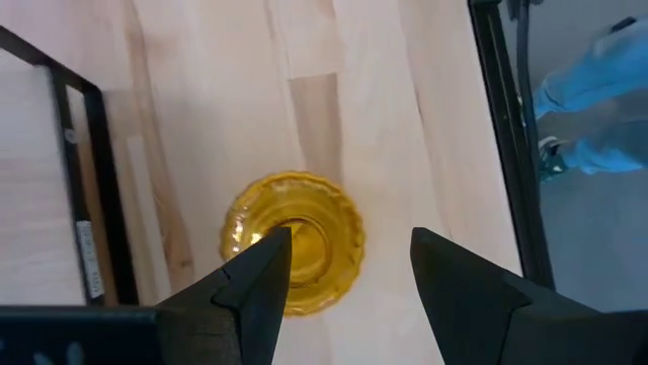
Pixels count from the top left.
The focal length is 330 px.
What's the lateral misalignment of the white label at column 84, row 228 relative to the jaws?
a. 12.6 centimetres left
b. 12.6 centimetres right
a
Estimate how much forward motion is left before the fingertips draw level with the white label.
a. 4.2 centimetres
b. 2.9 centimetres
a
